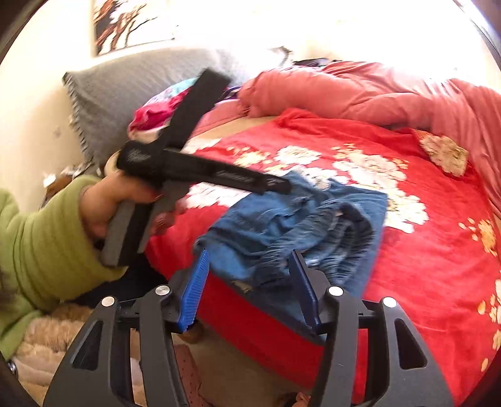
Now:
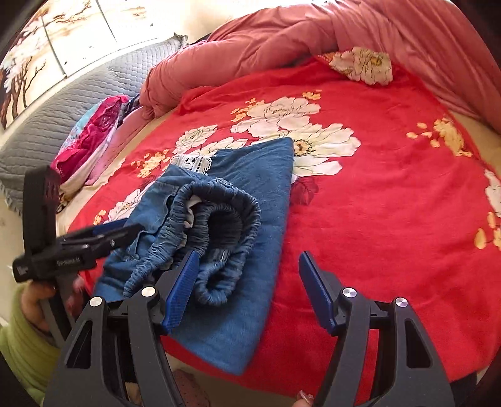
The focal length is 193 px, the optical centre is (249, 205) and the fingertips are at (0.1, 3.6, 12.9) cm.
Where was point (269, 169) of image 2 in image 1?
[374, 212]
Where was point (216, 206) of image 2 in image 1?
[352, 223]
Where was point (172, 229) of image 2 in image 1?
[320, 225]
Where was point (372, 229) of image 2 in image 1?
[424, 276]
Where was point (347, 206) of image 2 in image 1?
[413, 257]
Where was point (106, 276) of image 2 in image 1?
[223, 238]
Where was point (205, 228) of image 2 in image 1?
[341, 233]
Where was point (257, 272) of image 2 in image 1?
[359, 277]
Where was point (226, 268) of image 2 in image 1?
[342, 264]
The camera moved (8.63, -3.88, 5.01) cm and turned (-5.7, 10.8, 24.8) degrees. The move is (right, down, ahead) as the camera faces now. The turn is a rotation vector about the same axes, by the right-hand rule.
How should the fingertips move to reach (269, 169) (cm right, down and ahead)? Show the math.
In image 1: (374, 212)
Lens distortion: too large to triangulate
Estimated depth ~ 18.5 cm
Right of the camera ~ 2.0 cm
Down from the camera ~ -3.6 cm
Offset = (right, down, depth) - fingertips = (2.0, -3.6, 18.5) - (0.1, 3.6, 12.9) = (1.9, -7.2, 5.6) cm
Would closing now pinch that exact spot? no
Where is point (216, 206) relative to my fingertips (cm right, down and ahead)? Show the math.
In image 1: (352, 223)
Lens distortion: too large to triangulate
Estimated depth ~ 13.7 cm
Right of the camera = (x - centre x) * depth / focal length = (216 - 249) * 13.7 / 193 = -2.3 cm
Down from the camera = (y - centre y) * depth / focal length = (206 - 205) * 13.7 / 193 = 0.1 cm
Offset = (right, down, depth) - fingertips = (-2.3, 0.1, 13.7) - (0.1, 3.6, 12.9) = (-2.4, -3.5, 0.8) cm
Would closing now pinch that exact spot? no
